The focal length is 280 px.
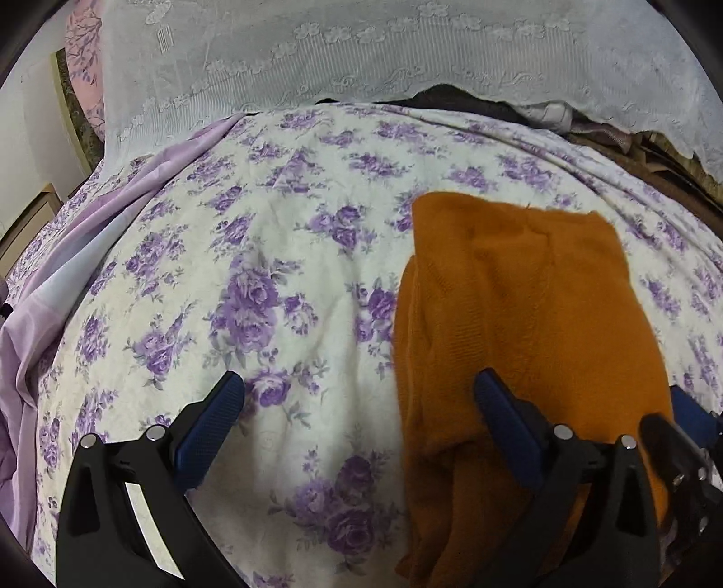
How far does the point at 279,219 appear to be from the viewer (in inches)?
7.41

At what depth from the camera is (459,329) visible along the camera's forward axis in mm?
104

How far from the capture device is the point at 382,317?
0.16 meters

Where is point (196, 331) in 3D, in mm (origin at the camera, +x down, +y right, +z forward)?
(19, -89, 135)

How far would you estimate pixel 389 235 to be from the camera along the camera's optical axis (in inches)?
7.61

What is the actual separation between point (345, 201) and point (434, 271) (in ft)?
0.40

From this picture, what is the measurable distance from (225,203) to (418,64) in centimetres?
41.9

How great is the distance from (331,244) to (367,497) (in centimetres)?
14.7

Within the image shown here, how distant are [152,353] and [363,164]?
0.24 meters

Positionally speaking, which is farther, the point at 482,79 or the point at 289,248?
the point at 482,79

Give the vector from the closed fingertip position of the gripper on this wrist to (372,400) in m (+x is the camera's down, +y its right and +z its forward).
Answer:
(0.014, 0.007, -0.004)

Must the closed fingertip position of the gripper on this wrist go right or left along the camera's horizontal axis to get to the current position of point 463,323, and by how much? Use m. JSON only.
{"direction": "right", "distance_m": 0.042}

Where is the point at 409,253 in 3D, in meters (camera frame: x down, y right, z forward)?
(-0.029, 0.035, 0.183)

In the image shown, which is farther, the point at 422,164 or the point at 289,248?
the point at 422,164

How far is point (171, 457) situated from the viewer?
0.06 metres

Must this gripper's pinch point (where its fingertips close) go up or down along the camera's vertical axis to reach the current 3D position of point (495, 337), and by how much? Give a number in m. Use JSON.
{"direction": "up", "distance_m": 0.019}

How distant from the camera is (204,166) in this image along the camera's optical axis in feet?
1.04

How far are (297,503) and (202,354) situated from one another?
8.5 centimetres

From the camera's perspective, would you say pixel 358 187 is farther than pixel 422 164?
No

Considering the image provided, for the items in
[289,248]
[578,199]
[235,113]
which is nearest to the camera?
[289,248]

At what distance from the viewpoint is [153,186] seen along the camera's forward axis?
11.50 inches

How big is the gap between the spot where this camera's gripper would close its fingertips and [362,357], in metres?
0.01

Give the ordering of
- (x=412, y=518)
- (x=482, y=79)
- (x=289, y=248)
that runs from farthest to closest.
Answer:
(x=482, y=79) → (x=289, y=248) → (x=412, y=518)

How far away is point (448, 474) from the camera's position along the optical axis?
9.2 centimetres

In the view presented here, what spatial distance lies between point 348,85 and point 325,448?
56.1 cm

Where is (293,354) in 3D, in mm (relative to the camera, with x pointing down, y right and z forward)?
(28, -31, 132)

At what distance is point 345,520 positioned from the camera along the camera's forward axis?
0.09 m
